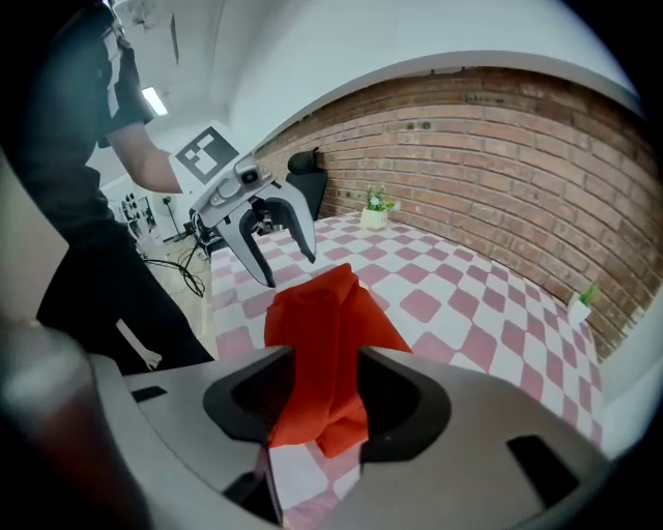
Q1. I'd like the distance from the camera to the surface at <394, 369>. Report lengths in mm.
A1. About 69mm from the camera.

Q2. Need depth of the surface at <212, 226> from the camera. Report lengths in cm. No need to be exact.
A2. Roughly 15cm.

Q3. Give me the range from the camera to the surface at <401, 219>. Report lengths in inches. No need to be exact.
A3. The depth is 28in.

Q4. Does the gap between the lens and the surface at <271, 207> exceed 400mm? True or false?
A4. False

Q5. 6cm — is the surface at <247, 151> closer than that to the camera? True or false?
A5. False

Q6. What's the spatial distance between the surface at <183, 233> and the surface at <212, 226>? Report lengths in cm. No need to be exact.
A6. That's roughly 418cm.

